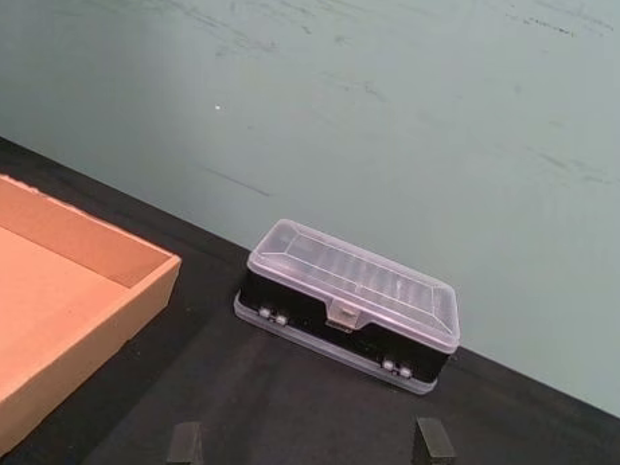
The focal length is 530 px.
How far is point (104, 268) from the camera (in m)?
0.371
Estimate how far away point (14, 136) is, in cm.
87.8
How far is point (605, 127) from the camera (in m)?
0.583
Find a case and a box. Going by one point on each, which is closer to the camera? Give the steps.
Case: pixel (351, 300), depth ≈ 36.0 cm
Box: pixel (41, 375), depth ≈ 23.0 cm
Depths: 23.0 < 36.0
Closer: box
